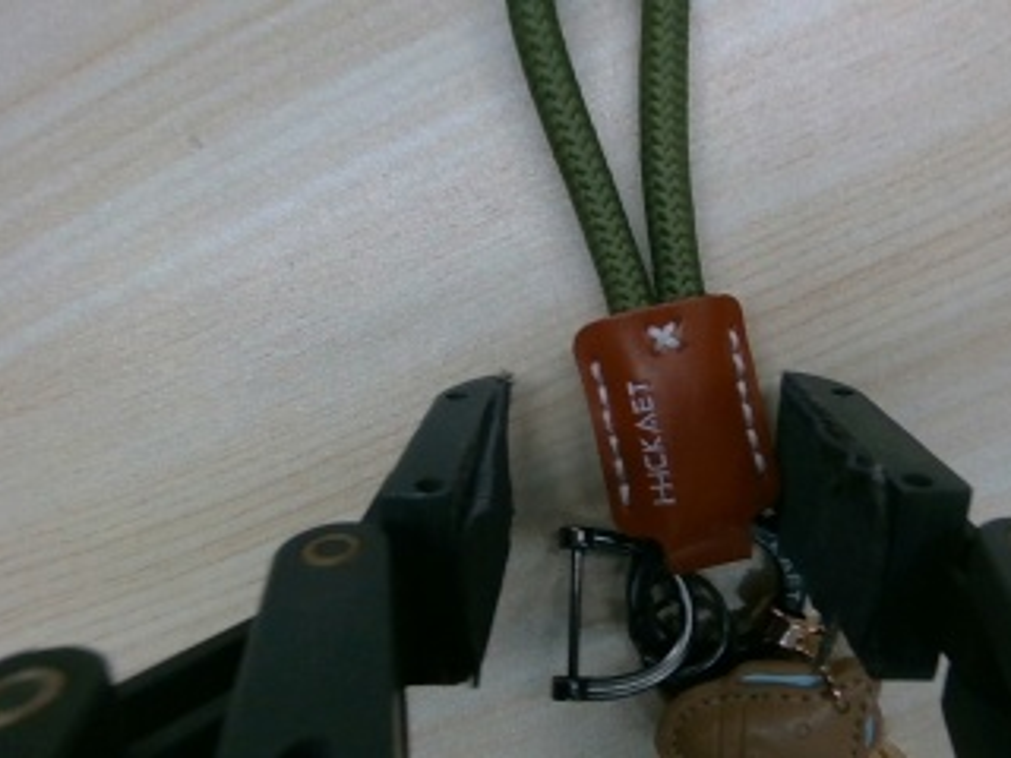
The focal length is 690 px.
true width of the orange tag: 23 millimeters
longest extent of the orange tag: 36 millimeters
the orange tag depth from viewpoint: 92 millimeters
